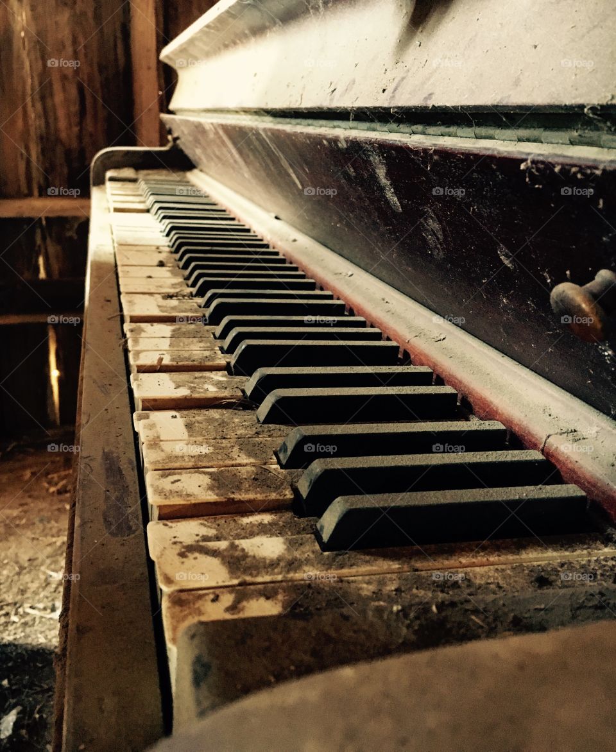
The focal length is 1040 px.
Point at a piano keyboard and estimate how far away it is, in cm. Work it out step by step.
Position in the image: (306, 464)
Edge pixels: (107, 186), (460, 637)
Size in the image = sqrt((460 - 107)**2 + (637 - 186)**2) = 573 px
Actual size ~ 45.0 cm
Distance from the camera = focal length * actual size / size in the image = 1040 * 45.0 / 573 = 81.7 cm
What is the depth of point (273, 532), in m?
0.758
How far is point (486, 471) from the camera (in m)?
0.827
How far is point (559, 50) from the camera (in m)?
0.798
